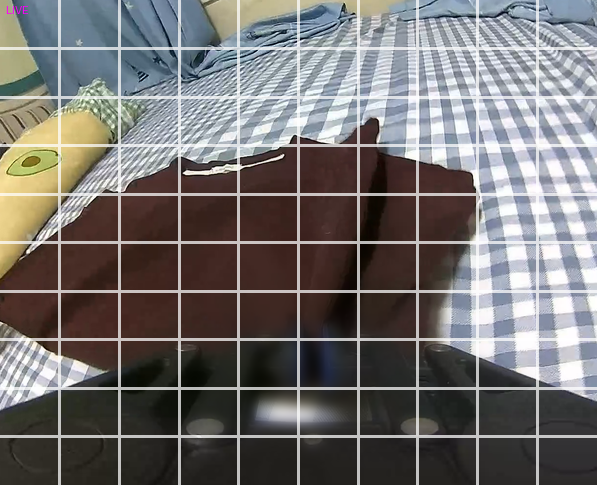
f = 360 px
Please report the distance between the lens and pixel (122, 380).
7.4 cm
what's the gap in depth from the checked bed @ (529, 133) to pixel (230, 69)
71.3 cm
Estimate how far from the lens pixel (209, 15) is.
114.6 cm
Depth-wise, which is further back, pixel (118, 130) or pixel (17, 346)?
pixel (118, 130)
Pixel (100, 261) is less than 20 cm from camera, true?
nope
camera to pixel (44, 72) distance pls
130.1 cm
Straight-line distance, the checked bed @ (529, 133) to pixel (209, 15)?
123.7 cm
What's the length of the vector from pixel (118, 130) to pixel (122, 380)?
103.4 cm
